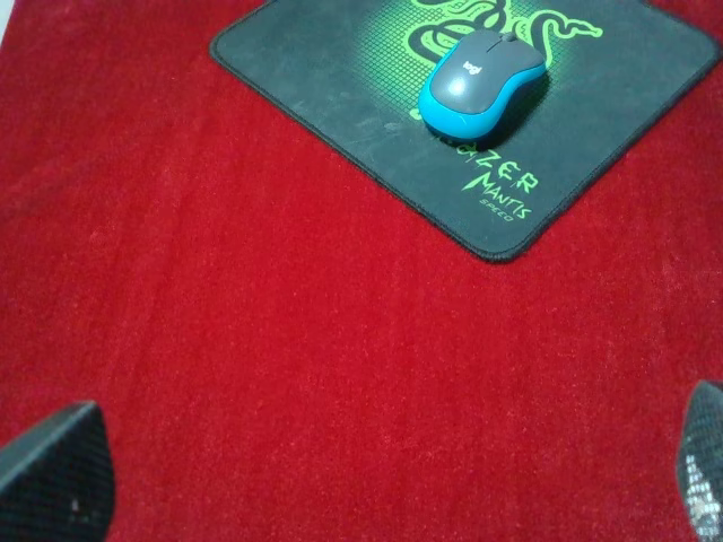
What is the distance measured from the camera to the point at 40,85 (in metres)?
0.492

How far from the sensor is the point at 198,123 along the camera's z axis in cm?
46.5

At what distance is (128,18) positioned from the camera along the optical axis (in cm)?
52.3

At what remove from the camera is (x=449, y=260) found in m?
0.401

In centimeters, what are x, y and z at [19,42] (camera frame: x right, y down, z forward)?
(-25.4, -16.8, 51.6)

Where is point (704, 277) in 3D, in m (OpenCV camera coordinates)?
(0.192, 0.005, 0.387)

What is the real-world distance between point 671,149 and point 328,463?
28.7cm

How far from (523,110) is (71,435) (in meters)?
0.399

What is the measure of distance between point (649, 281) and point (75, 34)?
0.436 meters

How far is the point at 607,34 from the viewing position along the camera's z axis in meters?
0.485

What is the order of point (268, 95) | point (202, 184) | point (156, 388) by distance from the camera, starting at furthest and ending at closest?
1. point (268, 95)
2. point (202, 184)
3. point (156, 388)

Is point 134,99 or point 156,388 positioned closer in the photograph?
point 156,388

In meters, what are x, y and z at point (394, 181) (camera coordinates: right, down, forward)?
(0.021, -0.054, 0.429)

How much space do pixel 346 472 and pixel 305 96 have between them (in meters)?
0.255

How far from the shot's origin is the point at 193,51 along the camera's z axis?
1.645 feet

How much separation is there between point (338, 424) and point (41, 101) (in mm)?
316

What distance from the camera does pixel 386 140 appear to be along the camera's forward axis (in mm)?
446

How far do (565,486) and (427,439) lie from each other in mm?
69

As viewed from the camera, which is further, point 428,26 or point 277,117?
point 428,26

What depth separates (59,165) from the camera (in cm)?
45.2

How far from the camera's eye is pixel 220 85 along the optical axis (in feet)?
1.583

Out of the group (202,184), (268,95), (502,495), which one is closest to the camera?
(502,495)

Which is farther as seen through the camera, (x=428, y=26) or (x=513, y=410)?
(x=428, y=26)
